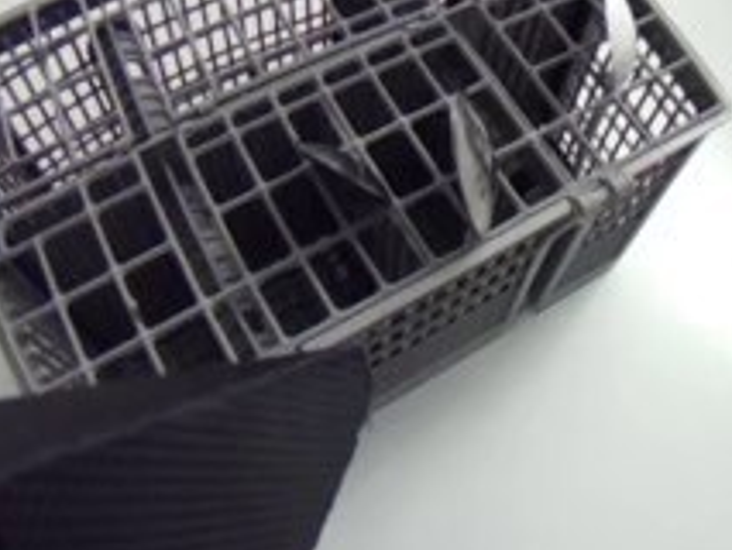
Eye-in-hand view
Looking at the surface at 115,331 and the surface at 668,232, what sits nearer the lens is the surface at 115,331.
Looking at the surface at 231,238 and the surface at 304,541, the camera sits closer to the surface at 304,541.
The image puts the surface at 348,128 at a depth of 21.1 centimetres.
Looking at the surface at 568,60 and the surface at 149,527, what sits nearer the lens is the surface at 149,527.
